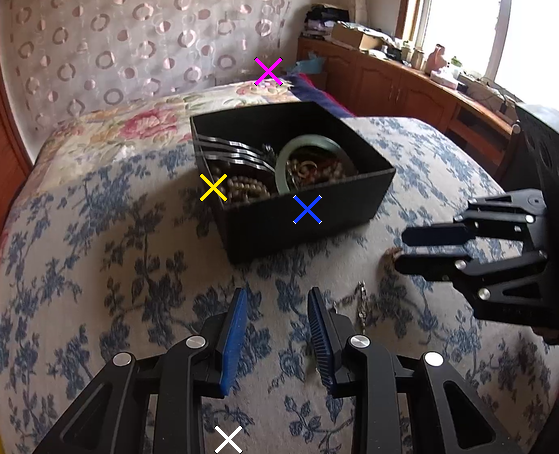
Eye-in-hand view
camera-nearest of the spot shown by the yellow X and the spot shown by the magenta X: the spot shown by the yellow X
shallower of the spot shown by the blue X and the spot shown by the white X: the spot shown by the white X
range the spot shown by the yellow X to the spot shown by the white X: 14.8 cm
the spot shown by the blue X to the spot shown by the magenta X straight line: 218.7 cm
